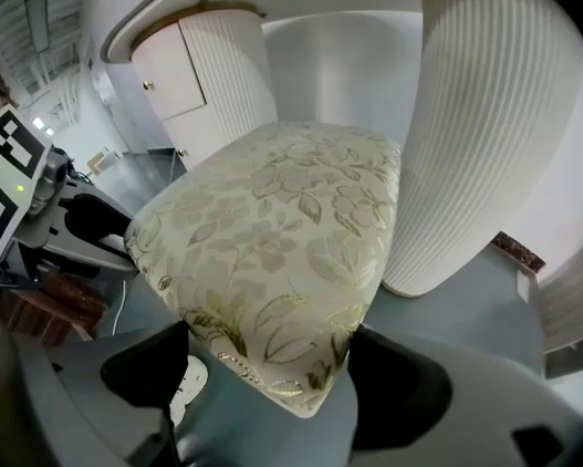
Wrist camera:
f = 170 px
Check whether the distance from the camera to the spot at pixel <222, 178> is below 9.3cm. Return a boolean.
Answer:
false
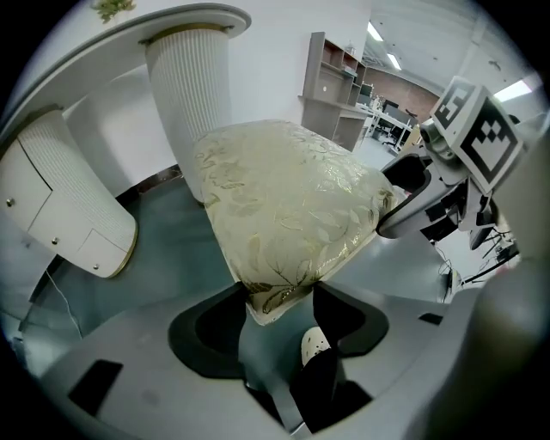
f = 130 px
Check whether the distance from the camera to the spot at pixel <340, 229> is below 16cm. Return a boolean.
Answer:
true
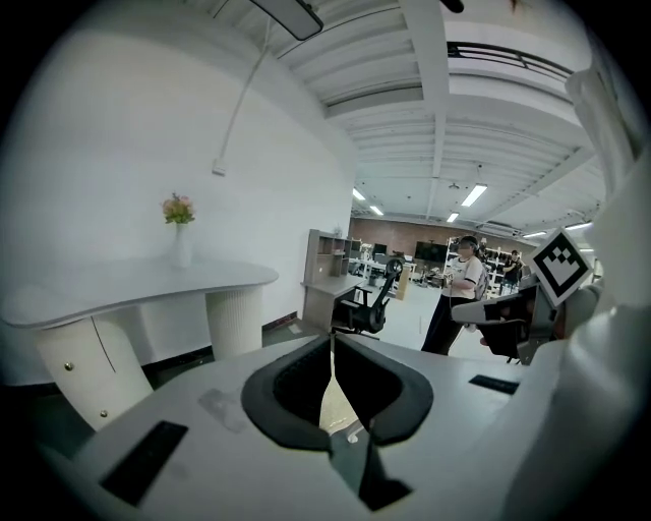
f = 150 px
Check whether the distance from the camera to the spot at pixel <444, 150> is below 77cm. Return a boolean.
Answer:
false
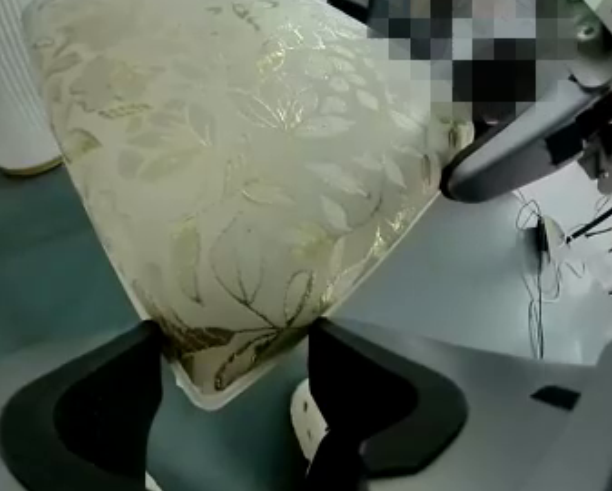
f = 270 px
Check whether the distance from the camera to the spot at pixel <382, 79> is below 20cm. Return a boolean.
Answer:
true
